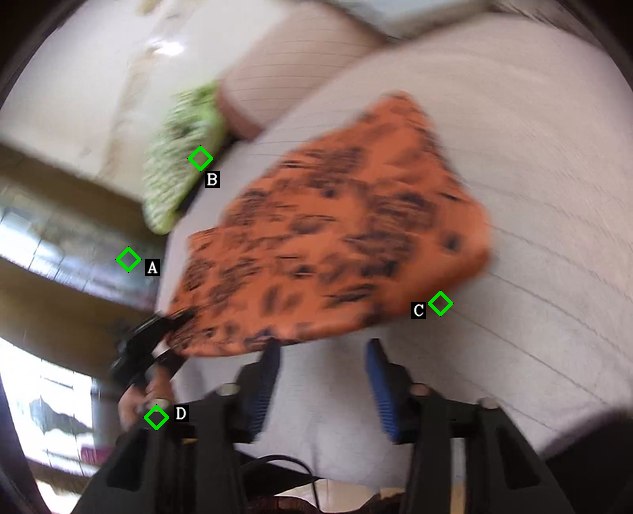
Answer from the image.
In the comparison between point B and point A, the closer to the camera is point B.
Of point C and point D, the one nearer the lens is point D.
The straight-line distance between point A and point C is 137.7 centimetres.
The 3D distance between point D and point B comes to 70.3 centimetres.
